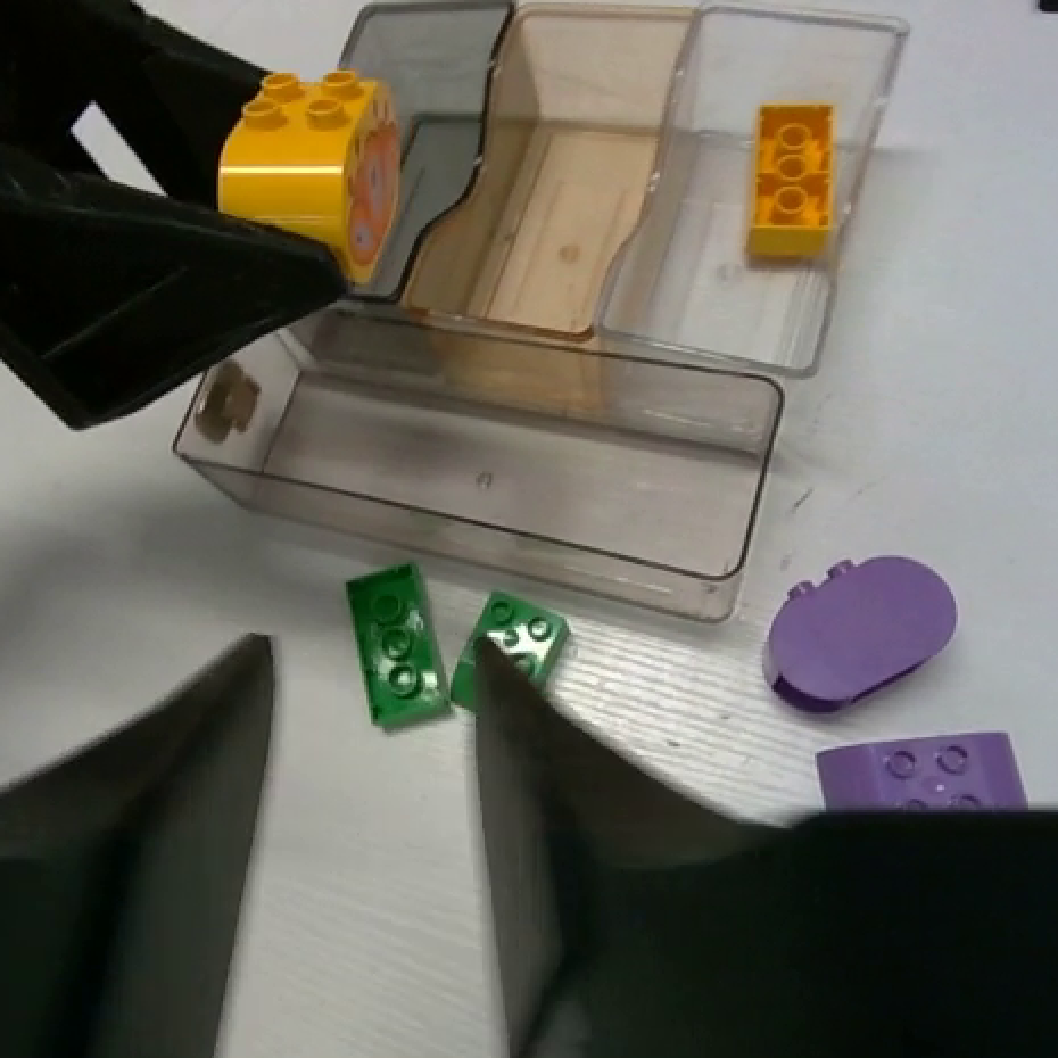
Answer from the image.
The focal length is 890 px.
If something struck the orange brick at (790, 178) on its right as seen in the photo, would the orange brick at (790, 178) move toward the middle or the edge of the frame?
=> the middle
Would the orange brick at (790, 178) be right of centre in a horizontally flipped copy of this image?
=> no
